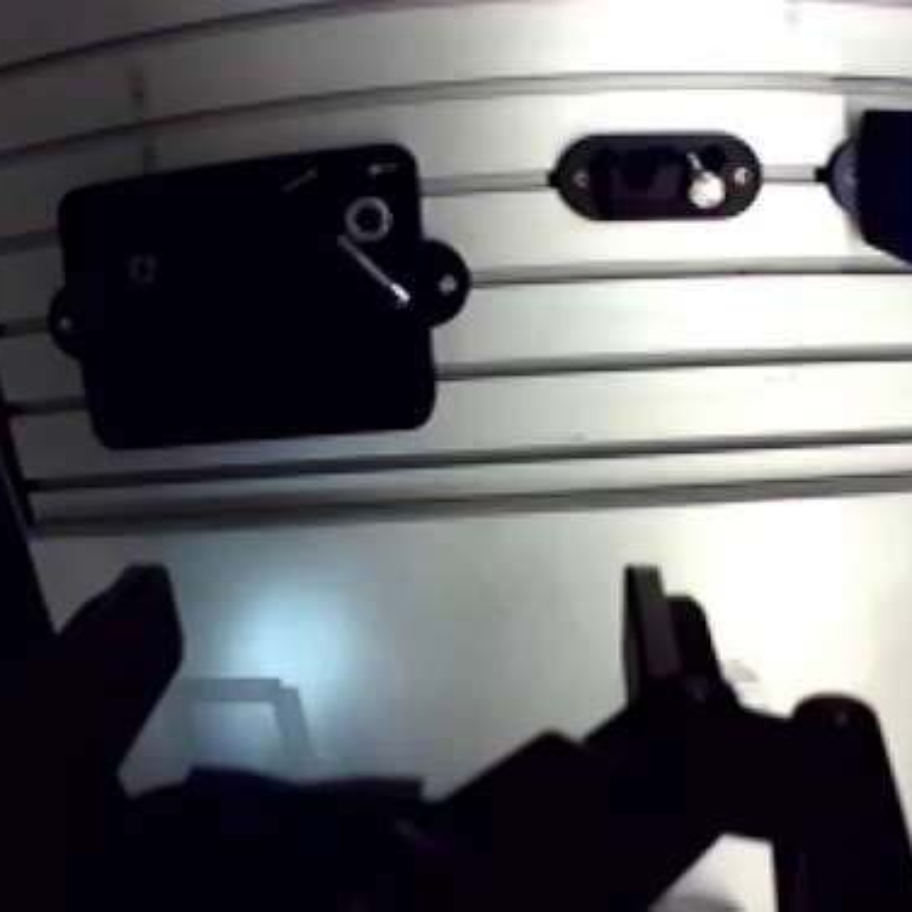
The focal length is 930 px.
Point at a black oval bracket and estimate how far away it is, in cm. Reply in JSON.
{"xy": [646, 175], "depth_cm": 43.6}
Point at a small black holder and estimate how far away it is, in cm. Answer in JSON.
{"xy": [255, 297], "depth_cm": 46.3}
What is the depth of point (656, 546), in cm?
52.2
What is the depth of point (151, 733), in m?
0.56
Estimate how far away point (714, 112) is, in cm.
44.4
